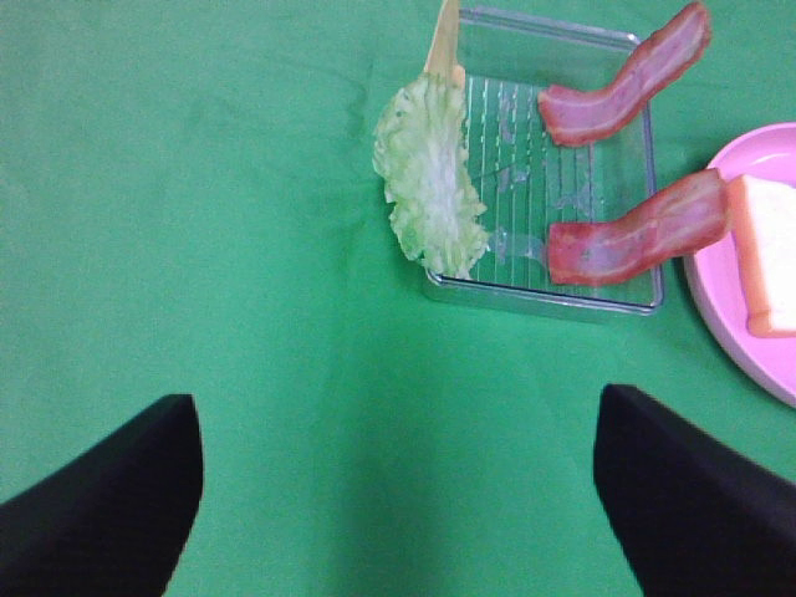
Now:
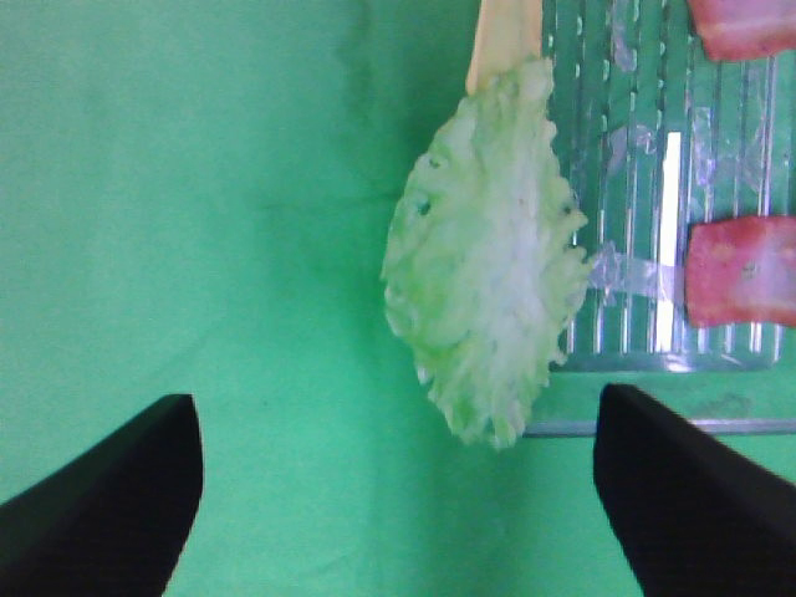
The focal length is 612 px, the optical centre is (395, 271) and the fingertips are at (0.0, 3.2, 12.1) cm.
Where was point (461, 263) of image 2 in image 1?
[413, 157]
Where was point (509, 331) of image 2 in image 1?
[437, 214]
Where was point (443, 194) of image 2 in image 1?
[408, 114]
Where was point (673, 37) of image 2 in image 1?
[534, 132]
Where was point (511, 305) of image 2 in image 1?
[439, 201]
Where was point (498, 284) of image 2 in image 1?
[432, 183]
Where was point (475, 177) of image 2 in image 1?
[424, 118]
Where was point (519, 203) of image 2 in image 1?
[446, 152]
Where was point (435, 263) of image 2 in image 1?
[401, 147]
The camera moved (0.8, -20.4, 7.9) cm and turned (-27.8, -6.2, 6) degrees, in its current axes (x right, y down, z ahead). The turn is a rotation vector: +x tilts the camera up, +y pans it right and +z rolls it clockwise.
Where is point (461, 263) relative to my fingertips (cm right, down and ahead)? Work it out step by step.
Same point in image 1: (413, 157)
Lens distortion: small
Without the rotation = (413, 157) rotated by (27.8, 6.2, -6) degrees = (460, -222)
Disparity in y = -222 - 263 = -485 px
Pixels from centre = -222 - 271 = -493 px
Depth = (focal length * move down - pixels from centre * move ahead) / disparity = (612 * (-20.4) - (-493) * 7.9) / (-485) = (-12484.8 - (-3894.7)) / (-485) = -8590.1 / (-485) = 17.7 cm
Right of the camera = (x - centre x) * depth / focal length = (461 - 395) * 17.7 / 612 = 1.9 cm
Down from the camera = (y - centre y) * depth / focal length = (263 - 271) * 17.7 / 612 = -0.2 cm
From the fingertips = (right, down, depth) - fingertips = (1.9, -0.2, 17.7) - (0.0, 3.2, 12.1) = (1.9, -3.4, 5.6) cm
Between the fingers? no
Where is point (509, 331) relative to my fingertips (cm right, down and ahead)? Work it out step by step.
Same point in image 1: (437, 214)
Lens distortion: small
Without the rotation = (437, 214) rotated by (27.8, 6.2, -6) degrees = (495, -141)
Disparity in y = -141 - 331 = -472 px
Pixels from centre = -141 - 271 = -412 px
Depth = (focal length * move down - pixels from centre * move ahead) / disparity = (612 * (-20.4) - (-412) * 7.9) / (-472) = (-12484.8 - (-3254.8)) / (-472) = -9230 / (-472) = 19.6 cm
Right of the camera = (x - centre x) * depth / focal length = (509 - 395) * 19.6 / 612 = 3.7 cm
Down from the camera = (y - centre y) * depth / focal length = (331 - 271) * 19.6 / 612 = 1.9 cm
From the fingertips = (right, down, depth) - fingertips = (3.7, 1.9, 19.6) - (0.0, 3.2, 12.1) = (3.7, -1.3, 7.5) cm
Between the fingers? no
